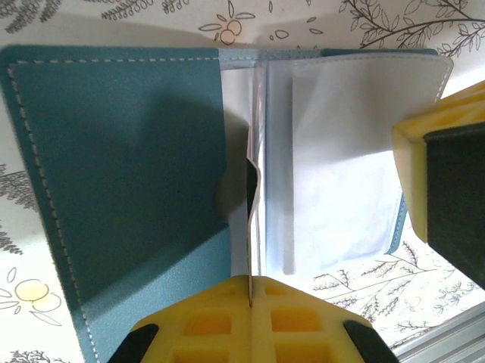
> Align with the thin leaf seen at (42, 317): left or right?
Left, as far as I can tell.
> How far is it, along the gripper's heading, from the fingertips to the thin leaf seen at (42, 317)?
Close to 0.012 m.
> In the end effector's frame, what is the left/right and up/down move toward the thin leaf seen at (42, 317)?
It's 0.082 m to the left and 0.028 m down.
